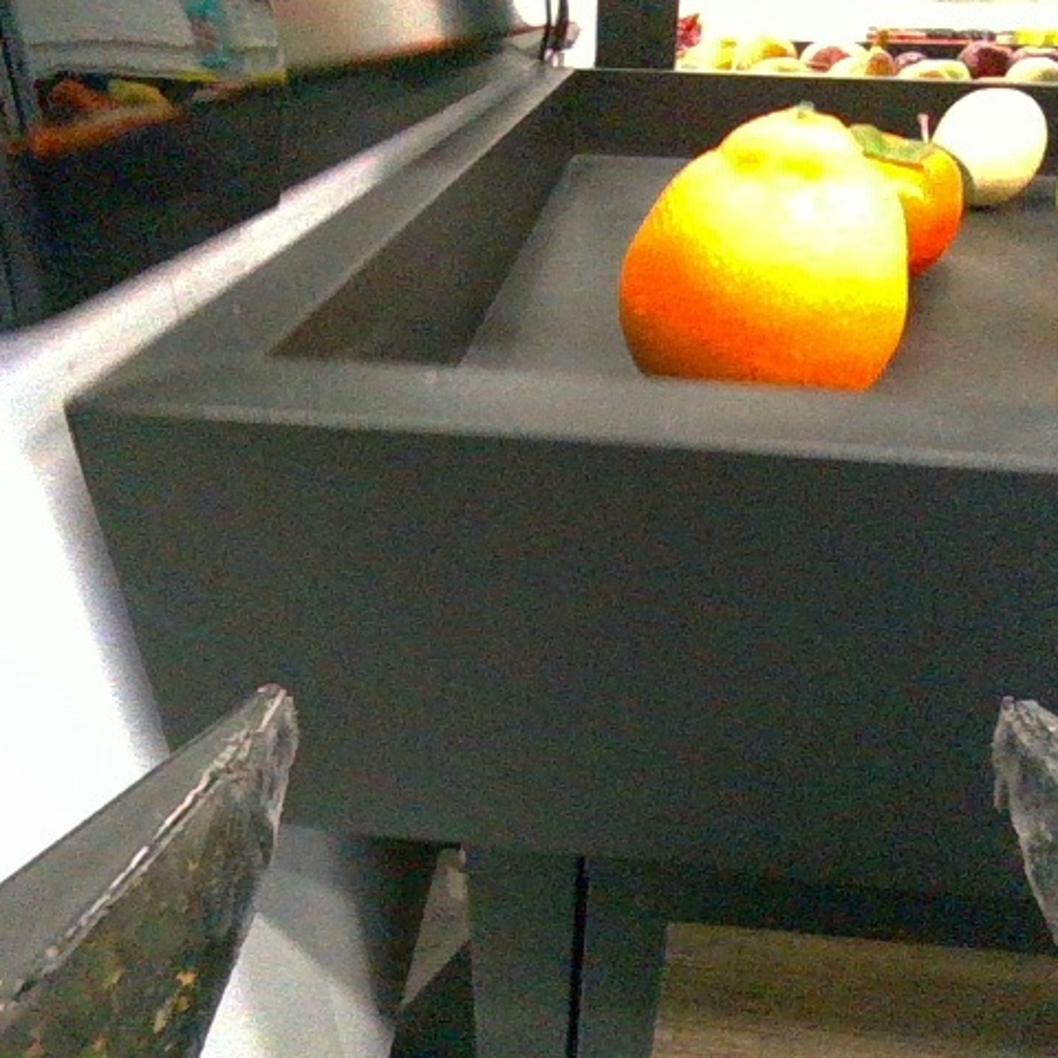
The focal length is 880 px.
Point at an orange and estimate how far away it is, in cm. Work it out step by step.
Position in the image: (763, 254)
Edges: (635, 235), (910, 255)
Size in pixels = √((910 - 635)² + (255 - 235)²) = 276 px
True size ≈ 8.1 cm
Depth = focal length · true size / size in pixels = 880 · 8.1 / 276 = 25.8 cm
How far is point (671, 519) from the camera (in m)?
0.15
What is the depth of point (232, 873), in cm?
8.5
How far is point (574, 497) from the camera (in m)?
0.15
